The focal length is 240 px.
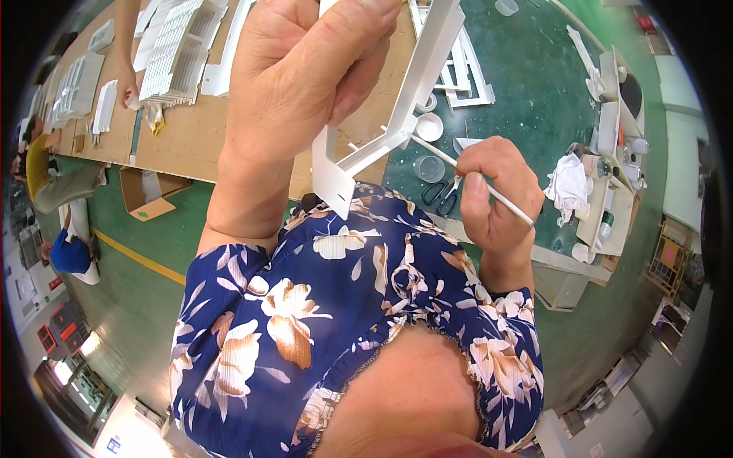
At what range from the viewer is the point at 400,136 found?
0.227 metres

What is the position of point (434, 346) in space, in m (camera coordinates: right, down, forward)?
(0.055, 0.089, 0.157)

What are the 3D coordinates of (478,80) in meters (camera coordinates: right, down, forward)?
(0.299, -0.385, 0.459)

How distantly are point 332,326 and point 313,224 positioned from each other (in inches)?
4.41

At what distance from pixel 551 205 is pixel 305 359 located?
80.9 cm

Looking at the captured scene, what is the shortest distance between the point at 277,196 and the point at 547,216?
2.575 feet

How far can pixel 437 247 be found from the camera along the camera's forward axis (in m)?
0.250

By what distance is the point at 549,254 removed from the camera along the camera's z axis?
0.636m

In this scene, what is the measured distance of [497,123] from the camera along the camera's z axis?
511 mm

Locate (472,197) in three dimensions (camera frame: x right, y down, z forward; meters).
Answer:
(0.076, -0.022, 0.148)

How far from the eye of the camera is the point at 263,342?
13.8 cm

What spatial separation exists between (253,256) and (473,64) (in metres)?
0.642

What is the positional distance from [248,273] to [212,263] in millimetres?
38

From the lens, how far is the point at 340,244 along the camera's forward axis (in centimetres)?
21.2

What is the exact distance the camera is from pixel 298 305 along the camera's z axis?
0.162 m

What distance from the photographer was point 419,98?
184mm

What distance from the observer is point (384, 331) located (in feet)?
0.493
